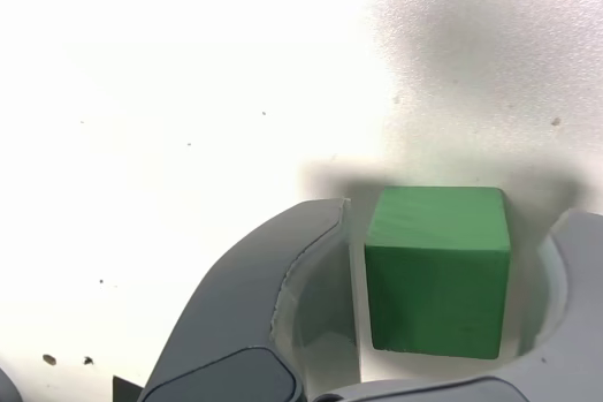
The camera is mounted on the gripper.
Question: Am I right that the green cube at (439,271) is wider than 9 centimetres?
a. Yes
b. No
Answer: b.

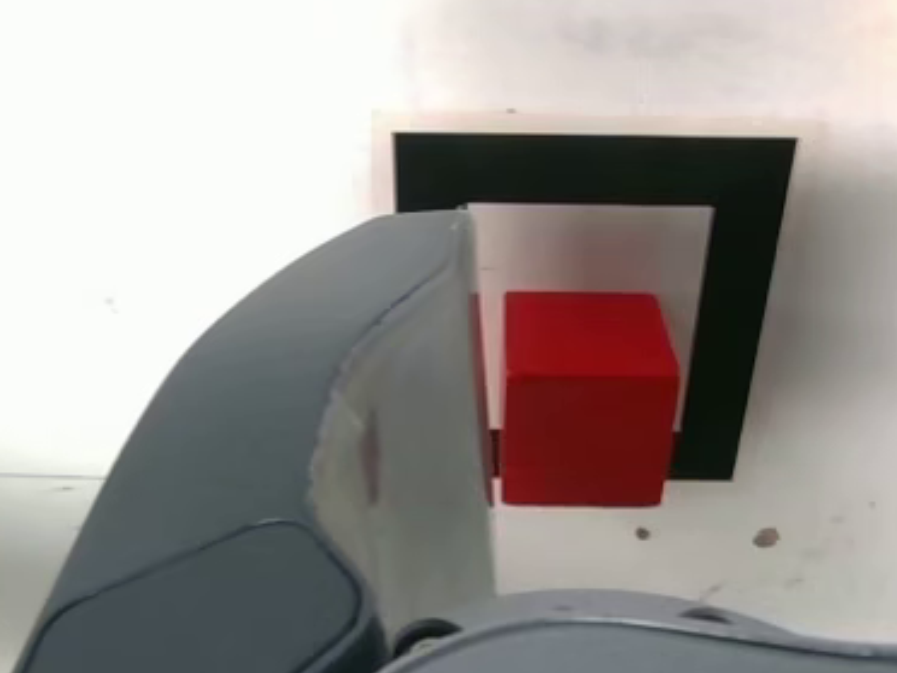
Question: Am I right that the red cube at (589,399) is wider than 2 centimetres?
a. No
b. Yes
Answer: b.

